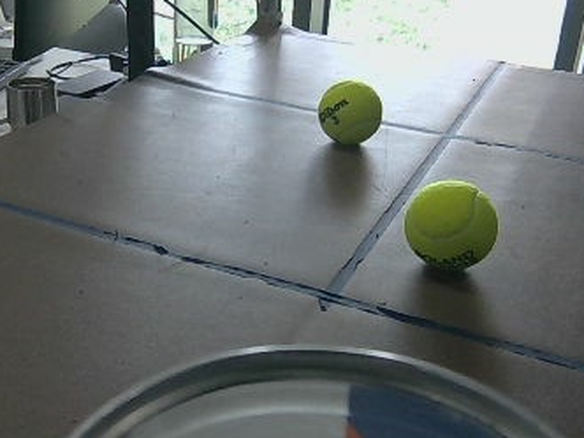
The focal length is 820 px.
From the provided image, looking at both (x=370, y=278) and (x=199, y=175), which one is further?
(x=199, y=175)

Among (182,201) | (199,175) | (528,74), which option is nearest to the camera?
(182,201)

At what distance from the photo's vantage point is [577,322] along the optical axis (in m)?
0.580

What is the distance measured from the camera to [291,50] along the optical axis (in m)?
1.248

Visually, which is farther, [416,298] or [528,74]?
[528,74]

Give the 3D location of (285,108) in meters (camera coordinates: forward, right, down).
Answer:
(0.978, -0.008, -0.133)

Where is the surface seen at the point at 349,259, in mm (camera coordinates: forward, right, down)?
(639, 44, 31)

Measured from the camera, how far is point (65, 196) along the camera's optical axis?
2.298 feet

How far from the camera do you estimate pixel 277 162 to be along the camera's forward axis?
0.813m

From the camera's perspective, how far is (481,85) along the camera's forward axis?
1134mm

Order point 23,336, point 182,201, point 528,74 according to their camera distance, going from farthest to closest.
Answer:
point 528,74 > point 182,201 > point 23,336

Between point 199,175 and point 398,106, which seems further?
point 398,106

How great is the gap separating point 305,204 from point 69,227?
20.6 cm

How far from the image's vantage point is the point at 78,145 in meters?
0.817

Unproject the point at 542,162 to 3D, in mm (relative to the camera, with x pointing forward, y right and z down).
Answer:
(874, 262, -60)

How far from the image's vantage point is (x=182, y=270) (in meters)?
0.602

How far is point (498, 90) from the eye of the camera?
1.121 m

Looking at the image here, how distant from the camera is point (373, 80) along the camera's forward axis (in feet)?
3.685

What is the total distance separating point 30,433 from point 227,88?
0.674 metres

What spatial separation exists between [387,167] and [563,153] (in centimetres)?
21.5

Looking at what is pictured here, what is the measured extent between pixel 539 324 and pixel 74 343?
31.3 cm

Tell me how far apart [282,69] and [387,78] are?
14.7 cm

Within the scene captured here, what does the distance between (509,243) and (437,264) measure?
10.2 cm
